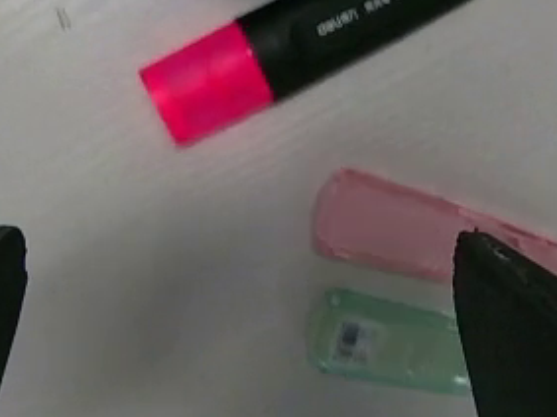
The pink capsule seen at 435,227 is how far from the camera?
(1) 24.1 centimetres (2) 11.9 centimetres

1

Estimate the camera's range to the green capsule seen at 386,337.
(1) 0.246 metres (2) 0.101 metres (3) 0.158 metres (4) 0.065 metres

1

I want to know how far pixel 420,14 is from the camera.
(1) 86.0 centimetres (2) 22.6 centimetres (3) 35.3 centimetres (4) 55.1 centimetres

2

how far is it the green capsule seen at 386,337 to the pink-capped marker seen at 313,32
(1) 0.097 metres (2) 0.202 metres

1

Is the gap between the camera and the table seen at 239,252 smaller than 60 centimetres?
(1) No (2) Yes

2

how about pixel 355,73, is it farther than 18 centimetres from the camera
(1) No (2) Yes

2

